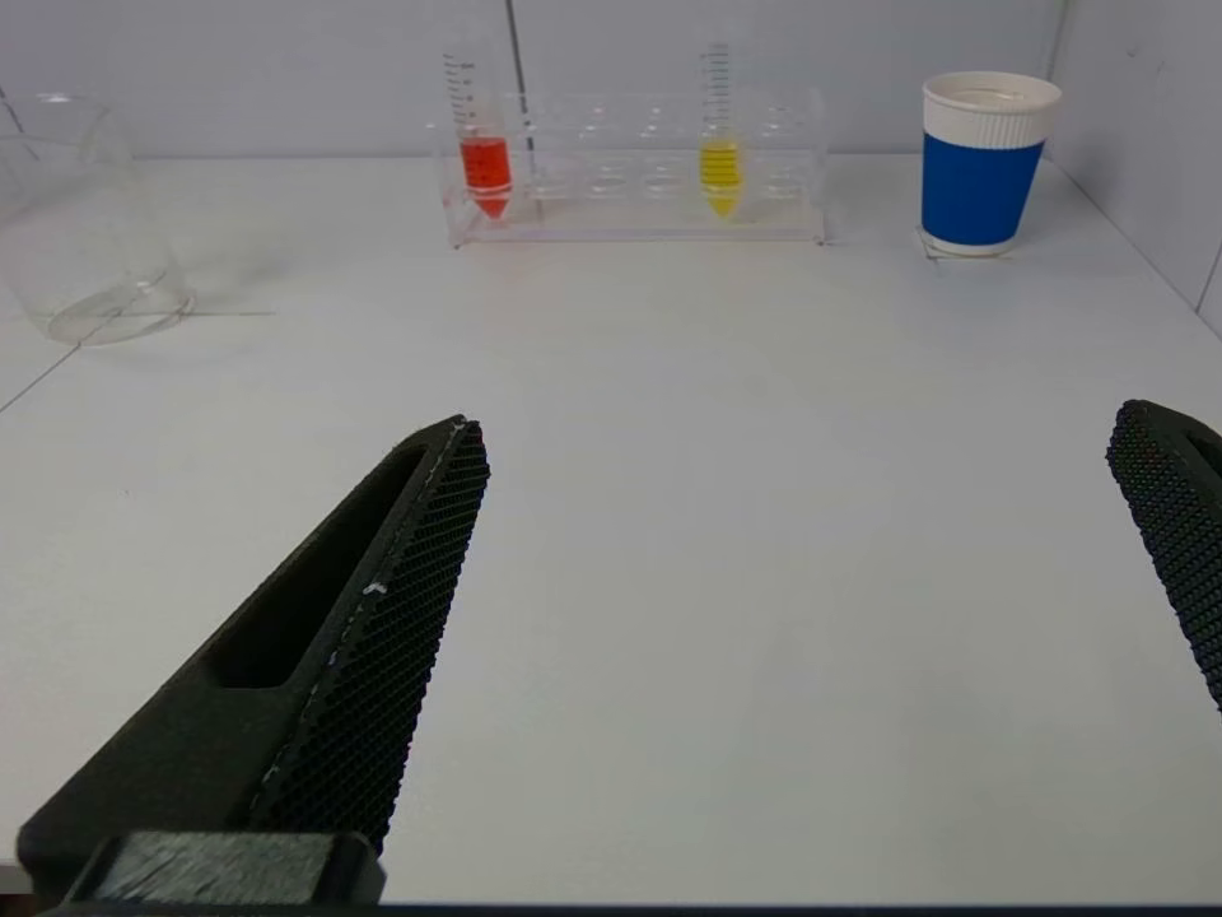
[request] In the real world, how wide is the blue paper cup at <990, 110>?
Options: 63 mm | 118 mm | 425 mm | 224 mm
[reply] 63 mm
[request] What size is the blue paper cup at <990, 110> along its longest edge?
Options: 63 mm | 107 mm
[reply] 107 mm
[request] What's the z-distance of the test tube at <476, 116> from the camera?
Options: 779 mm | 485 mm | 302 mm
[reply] 485 mm
